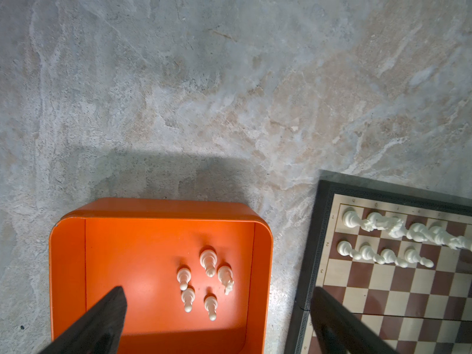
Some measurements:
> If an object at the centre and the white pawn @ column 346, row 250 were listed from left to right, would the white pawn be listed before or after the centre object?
After
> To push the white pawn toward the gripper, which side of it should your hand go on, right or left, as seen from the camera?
Right
